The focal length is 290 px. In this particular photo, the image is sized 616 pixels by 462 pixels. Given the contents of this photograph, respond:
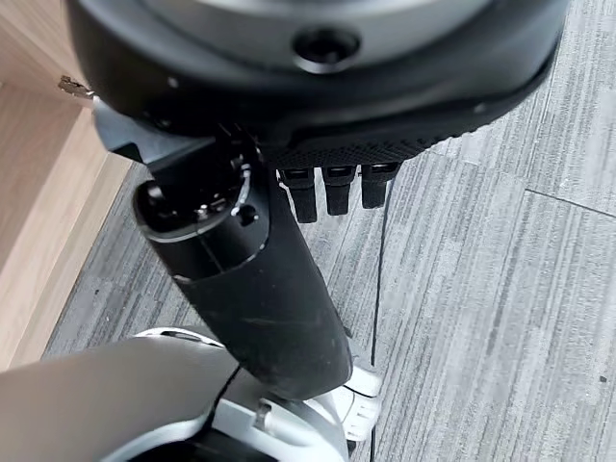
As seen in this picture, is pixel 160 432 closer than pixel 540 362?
Yes

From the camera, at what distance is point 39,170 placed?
0.470 meters

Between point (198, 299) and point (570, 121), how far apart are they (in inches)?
25.04

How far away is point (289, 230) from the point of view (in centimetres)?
7.3

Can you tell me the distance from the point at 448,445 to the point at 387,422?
89mm

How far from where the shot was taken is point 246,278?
0.069 metres

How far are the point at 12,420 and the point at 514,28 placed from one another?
0.456ft

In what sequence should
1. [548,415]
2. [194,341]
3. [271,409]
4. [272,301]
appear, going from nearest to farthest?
[272,301], [271,409], [194,341], [548,415]

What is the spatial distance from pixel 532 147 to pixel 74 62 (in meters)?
0.656

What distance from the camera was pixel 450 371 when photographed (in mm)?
430

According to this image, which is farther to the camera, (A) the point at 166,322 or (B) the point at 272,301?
(A) the point at 166,322

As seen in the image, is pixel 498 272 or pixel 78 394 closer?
pixel 78 394

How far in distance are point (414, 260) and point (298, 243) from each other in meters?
0.417

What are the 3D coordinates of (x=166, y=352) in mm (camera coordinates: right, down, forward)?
(-57, 46, 118)

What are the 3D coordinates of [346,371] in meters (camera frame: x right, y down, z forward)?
(0.016, 0.053, 0.119)

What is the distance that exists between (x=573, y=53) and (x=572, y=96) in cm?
8.7

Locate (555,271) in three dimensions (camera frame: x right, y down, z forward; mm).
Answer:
(372, 47, 434)

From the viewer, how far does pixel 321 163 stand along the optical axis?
6.6 centimetres

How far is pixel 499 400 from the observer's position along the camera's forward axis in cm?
41.8

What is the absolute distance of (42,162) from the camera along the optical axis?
472mm

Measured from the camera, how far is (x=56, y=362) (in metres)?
0.103

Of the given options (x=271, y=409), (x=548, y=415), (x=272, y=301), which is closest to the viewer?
(x=272, y=301)

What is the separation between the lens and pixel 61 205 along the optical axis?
1.509 feet
